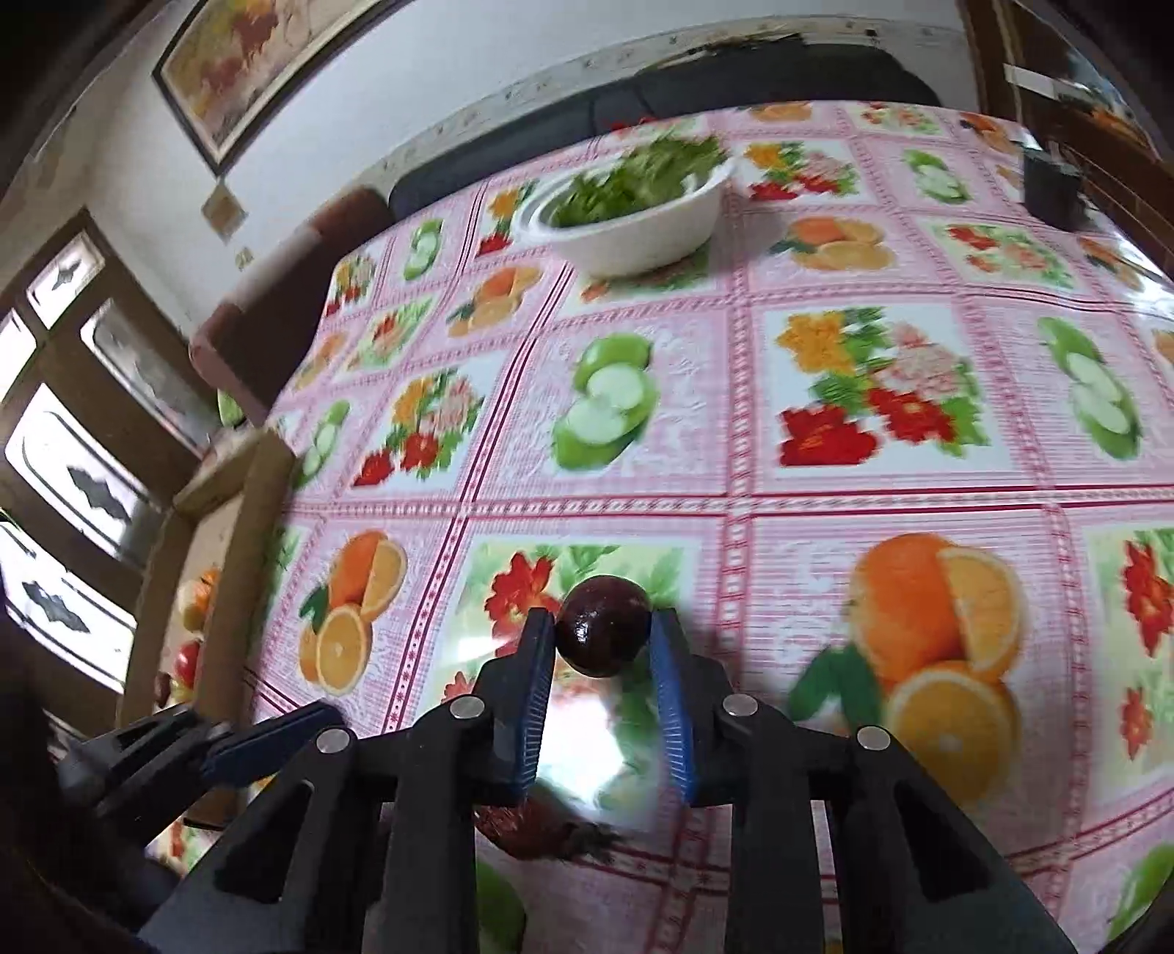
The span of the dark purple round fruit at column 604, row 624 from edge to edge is 26mm.
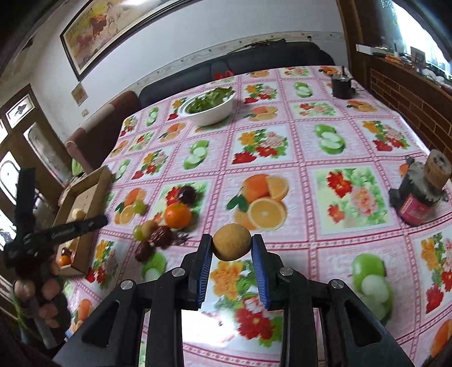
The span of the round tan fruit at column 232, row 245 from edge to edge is 26mm.
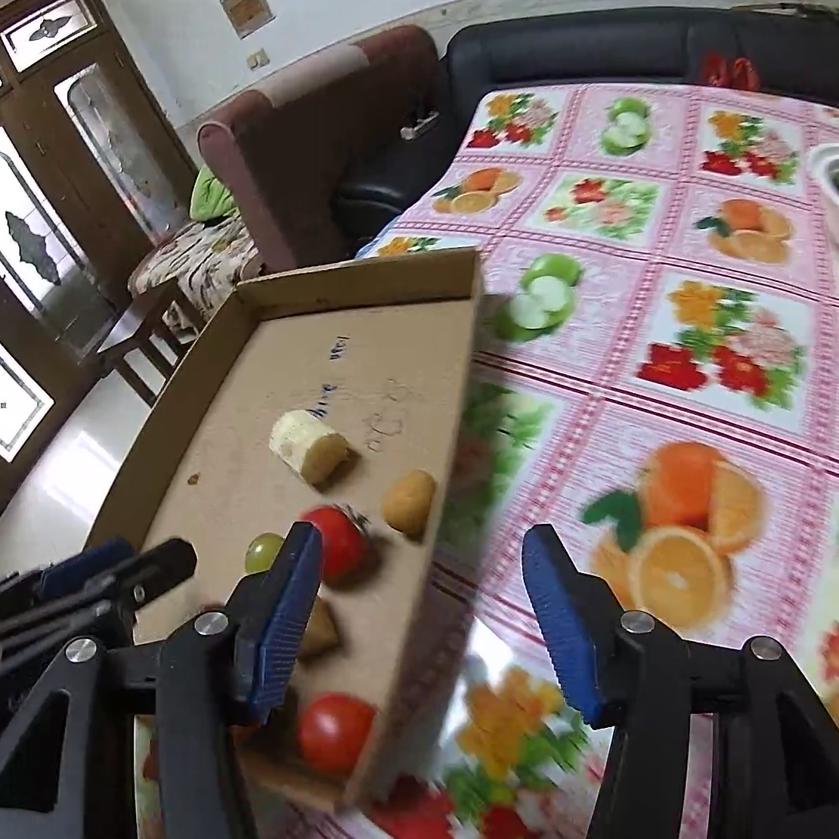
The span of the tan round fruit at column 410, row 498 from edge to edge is 22mm.
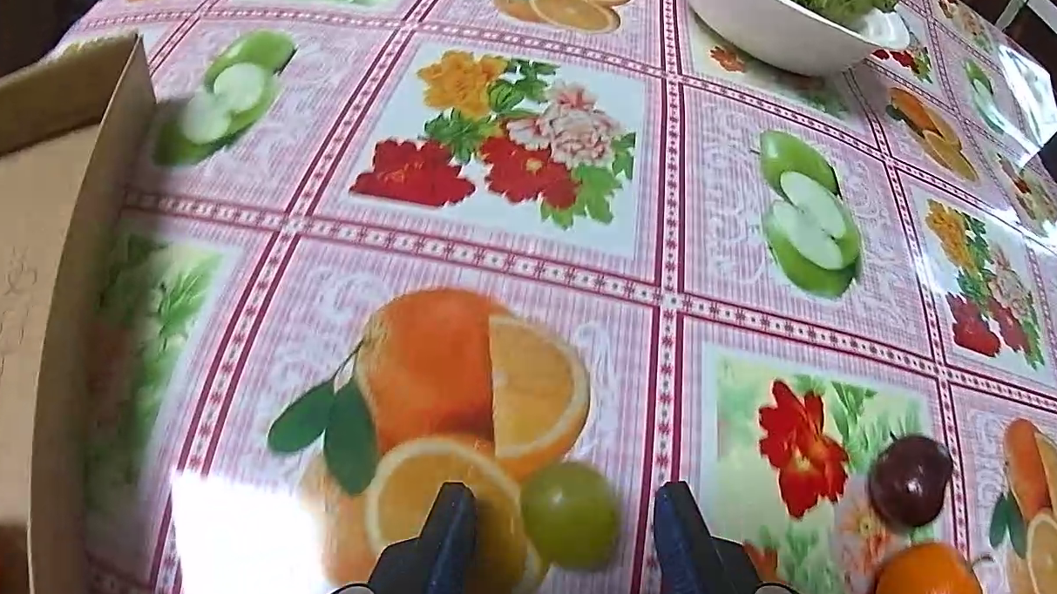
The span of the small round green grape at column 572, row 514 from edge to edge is 25mm.
